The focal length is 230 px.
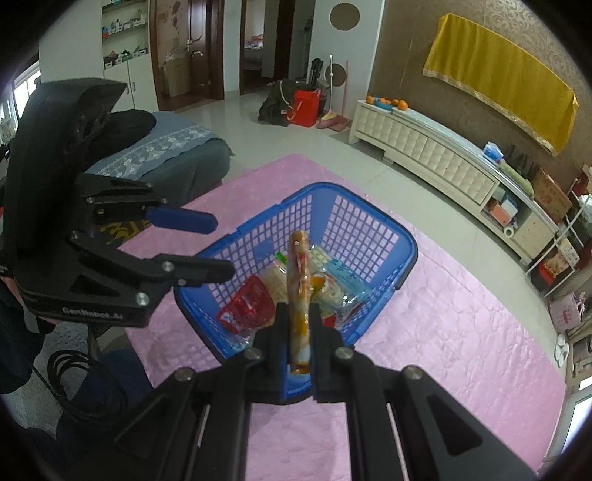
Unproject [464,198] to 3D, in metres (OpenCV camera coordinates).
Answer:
(1.139, -0.364, 1.199)

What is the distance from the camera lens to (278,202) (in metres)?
0.48

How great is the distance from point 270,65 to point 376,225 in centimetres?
394.9

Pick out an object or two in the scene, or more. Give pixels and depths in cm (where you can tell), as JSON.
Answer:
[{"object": "basket", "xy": [360, 231], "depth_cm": 33.0}, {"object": "red packet", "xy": [246, 309], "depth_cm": 27.7}, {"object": "orange-yellow snack packet", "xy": [299, 281]}]

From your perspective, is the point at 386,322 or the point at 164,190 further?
the point at 164,190

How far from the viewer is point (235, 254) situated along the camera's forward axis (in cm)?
27.0

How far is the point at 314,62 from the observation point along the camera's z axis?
1.50 metres

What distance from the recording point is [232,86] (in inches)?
89.84

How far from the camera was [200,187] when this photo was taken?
28.19 inches

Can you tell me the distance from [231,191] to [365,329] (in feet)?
1.37

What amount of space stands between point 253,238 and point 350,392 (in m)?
0.24

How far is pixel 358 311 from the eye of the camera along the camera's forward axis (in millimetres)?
302

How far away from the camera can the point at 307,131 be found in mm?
1722

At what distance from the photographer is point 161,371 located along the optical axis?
24.9 cm

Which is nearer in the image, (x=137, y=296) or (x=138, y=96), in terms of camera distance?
(x=137, y=296)

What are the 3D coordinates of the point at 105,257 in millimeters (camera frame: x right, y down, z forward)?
(-96, 3, 83)

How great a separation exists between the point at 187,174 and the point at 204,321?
24.26 inches

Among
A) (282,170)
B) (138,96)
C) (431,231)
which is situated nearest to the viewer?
(282,170)
